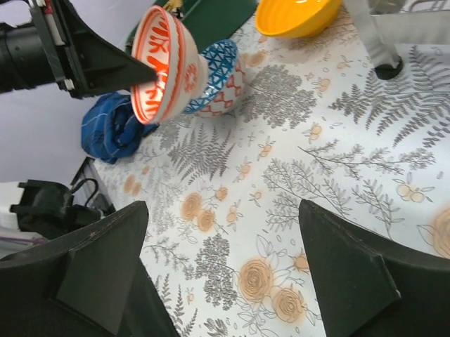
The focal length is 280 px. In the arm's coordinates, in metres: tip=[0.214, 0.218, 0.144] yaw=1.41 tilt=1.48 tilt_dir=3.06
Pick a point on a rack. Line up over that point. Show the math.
Rack: at (388, 69)
Spot straight below the gripper: (326, 258)
Offset right in the picture ≈ 0.096 m
Offset up in the picture ≈ 0.151 m
Picture right, in the arm's axes = (cos(yaw), sin(yaw)) = (cos(1.41), sin(1.41)) = (0.160, 0.987)
Picture up, in the arm's axes = (-sin(yaw), cos(yaw)) = (-0.987, 0.160)
Move = offset right · picture right + offset up · picture up = 0.096 · (0.160, 0.987) + 0.151 · (-0.987, 0.160) = (-0.134, 0.119) m
New position = tip + move = (0.214, 0.218) + (-0.134, 0.119) = (0.080, 0.337) m
Length of the move = √((-0.134)² + 0.119²) = 0.179 m
Lined up already (within 0.02 m)? 0.179 ≥ 0.02, so no
